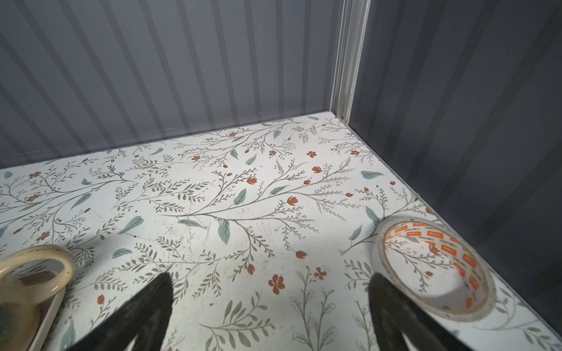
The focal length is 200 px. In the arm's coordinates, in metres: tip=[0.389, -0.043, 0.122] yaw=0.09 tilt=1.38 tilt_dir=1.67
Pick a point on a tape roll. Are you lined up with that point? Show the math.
Tape roll: at (469, 263)
Spot straight below the gripper: (280, 350)
Offset right in the picture ≈ 0.177 m
Offset up in the picture ≈ 0.052 m
Picture right, in the arm's axes = (cos(yaw), sin(yaw)) = (cos(0.09), sin(0.09)) = (0.996, 0.090)
Picture up, in the arm's axes = (-sin(yaw), cos(yaw)) = (-0.090, 0.996)
Move = offset right * picture right + offset up * picture up = 0.177 * (0.996, 0.090) + 0.052 * (-0.090, 0.996) = (0.172, 0.068) m
New position = tip + move = (0.389, -0.043) + (0.172, 0.068) = (0.561, 0.025) m
Length of the move = sqrt(0.172^2 + 0.068^2) = 0.185 m
Lined up (within 0.02 m)? 0.185 >= 0.02, so no
